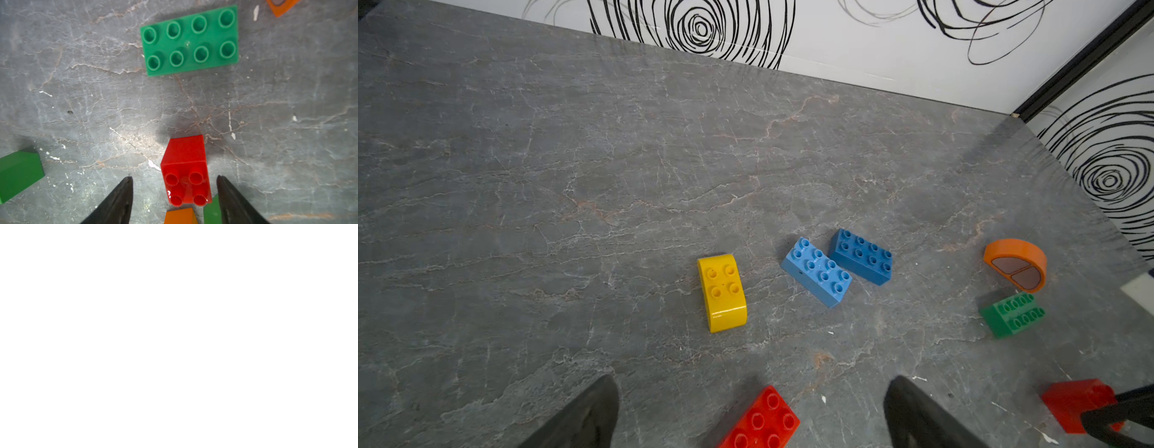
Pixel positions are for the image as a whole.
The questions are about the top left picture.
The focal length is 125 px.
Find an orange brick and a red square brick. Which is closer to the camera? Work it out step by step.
Orange brick: at (180, 215), depth ≈ 13.4 cm
Red square brick: at (184, 155), depth ≈ 9.4 cm
Compare the depths: 9.4 < 13.4
Closer: red square brick
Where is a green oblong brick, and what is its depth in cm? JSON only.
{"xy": [190, 40], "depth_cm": 8.3}
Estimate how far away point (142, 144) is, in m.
0.130
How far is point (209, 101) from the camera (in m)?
0.110
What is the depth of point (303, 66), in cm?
9.3
